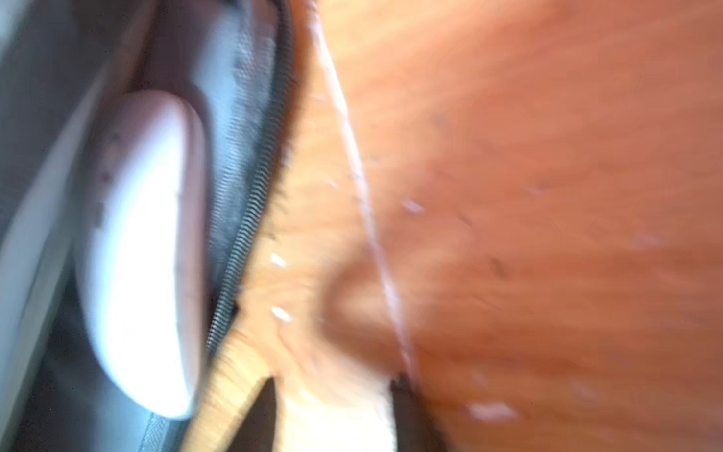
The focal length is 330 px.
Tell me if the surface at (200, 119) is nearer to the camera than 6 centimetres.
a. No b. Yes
a
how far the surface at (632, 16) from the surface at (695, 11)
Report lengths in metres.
0.009 metres
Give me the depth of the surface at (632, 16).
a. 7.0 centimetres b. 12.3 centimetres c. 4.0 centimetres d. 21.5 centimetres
a
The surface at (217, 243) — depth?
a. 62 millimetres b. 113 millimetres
b
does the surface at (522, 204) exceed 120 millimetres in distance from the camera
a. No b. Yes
a
